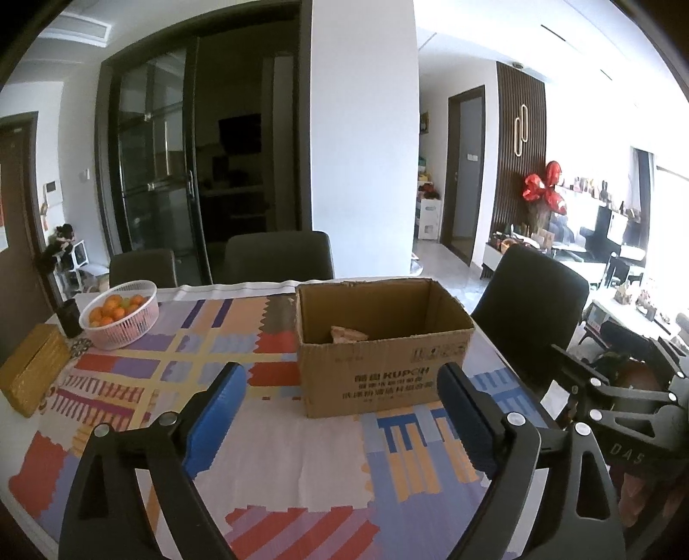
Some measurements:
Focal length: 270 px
The cardboard box near (383,349) to the patterned tablecloth near (276,457), how far? I need it in millimeters. Just the number. -> 206
How much deeper does the point at (166,229) sit in the image than the snack packet near (347,334)? I need it in millimeters. Just the number. -> 1041
The patterned tablecloth near (276,457) is how far from the camera? I need it in millimeters. Just the number. -> 298
please estimate depth for the cardboard box near (383,349)
I need it in millimeters. Just the number. -> 300
Distance of the point at (195,228) from the lens? I need it in millimeters. Just the number. -> 1481
What is the depth value of the point at (231,287)? I need it in millimeters. Just the number. -> 730
between the point at (138,194) and the point at (370,381) which is further from camera -> point at (138,194)
How far back from the lens is the point at (446,286)? I need it in millimeters. Just the number. -> 2360
